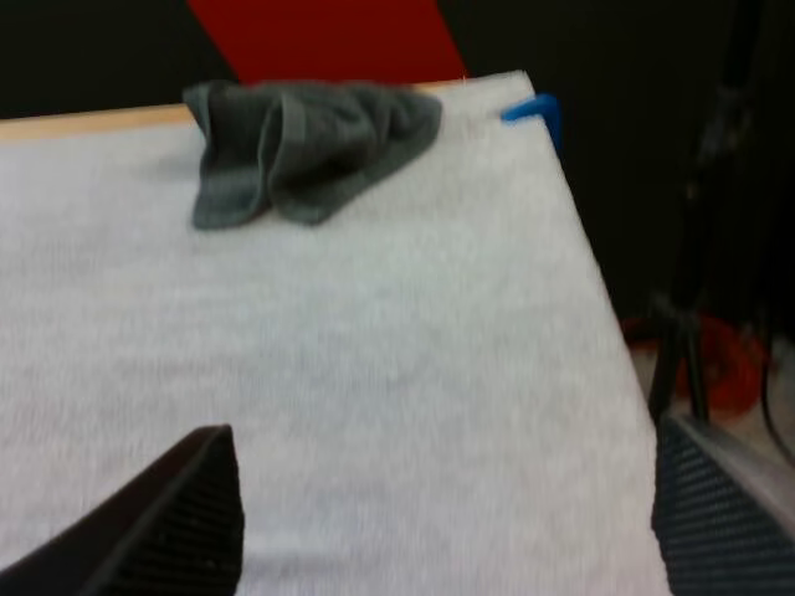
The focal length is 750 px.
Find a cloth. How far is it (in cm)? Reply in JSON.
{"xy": [296, 148], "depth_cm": 57.6}
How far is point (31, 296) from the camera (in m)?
0.546
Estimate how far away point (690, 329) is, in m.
1.079
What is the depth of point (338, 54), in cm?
88.1
